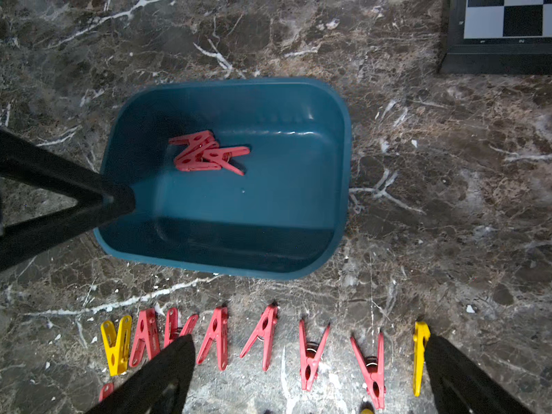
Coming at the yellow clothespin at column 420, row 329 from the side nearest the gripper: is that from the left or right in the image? left
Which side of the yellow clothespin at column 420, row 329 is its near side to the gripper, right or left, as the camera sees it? left
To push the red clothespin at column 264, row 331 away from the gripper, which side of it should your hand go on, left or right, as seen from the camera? right
